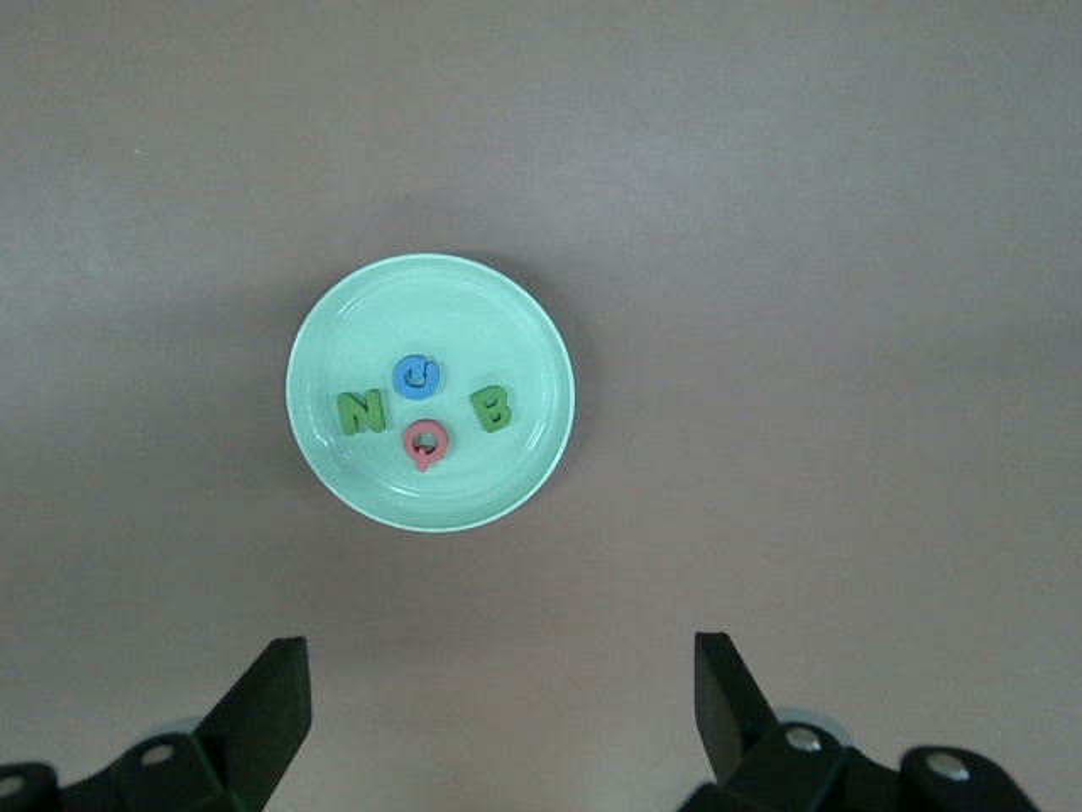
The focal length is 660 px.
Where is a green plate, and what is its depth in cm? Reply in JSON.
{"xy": [491, 376], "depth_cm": 47.2}
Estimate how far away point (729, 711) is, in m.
0.117
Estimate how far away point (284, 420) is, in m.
0.480
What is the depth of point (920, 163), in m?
0.445
